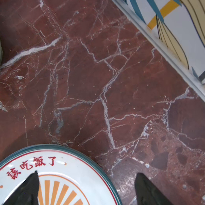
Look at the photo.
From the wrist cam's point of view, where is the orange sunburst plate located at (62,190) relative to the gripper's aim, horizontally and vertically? Go 3.1 centimetres left and 9.5 centimetres down.
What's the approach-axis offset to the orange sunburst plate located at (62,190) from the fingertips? Roughly 5.2 centimetres.
